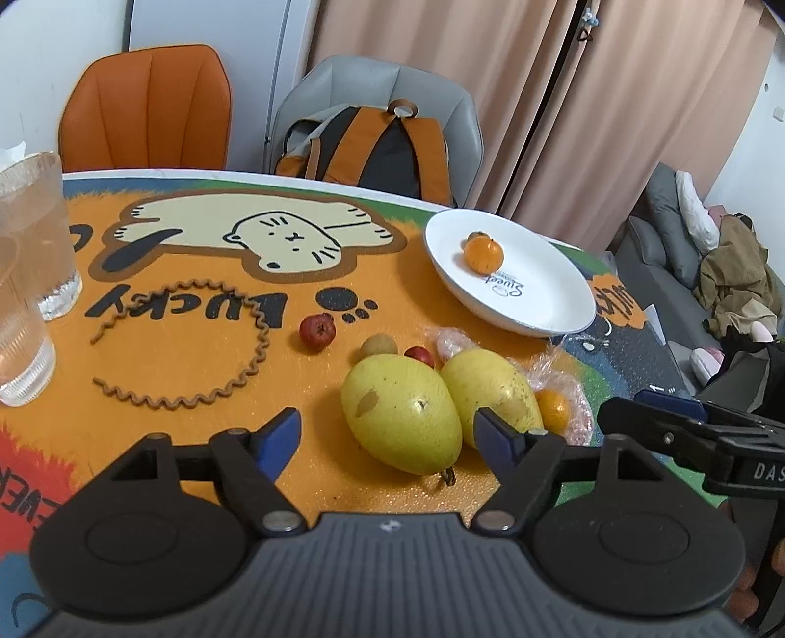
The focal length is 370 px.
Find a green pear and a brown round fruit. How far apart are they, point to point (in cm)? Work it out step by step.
Green pear: at (399, 408), depth ~ 19.1 cm
Brown round fruit: at (380, 344), depth ~ 26.5 cm
Gap in the image plane ~ 3.3 cm
Depth gap = 26.5 - 19.1 = 7.4 cm
Straight-line distance = sqrt(gap in the image plane**2 + depth gap**2) = sqrt(3.3**2 + 7.4**2) = 8.1 cm
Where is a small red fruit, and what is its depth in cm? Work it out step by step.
Location: (317, 329)
Edge pixels: (314, 315), (321, 350)
Size in pixels = sqrt((321 - 314)**2 + (350 - 315)**2) = 36 px
Actual size ~ 2.6 cm
Distance = focal length * actual size / size in pixels = 370 * 2.6 / 36 = 26.7 cm
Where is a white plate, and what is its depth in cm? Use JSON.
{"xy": [538, 295], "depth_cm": 39.7}
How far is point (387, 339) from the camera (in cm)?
26.9
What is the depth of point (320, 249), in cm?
36.4
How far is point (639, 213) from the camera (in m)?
1.750
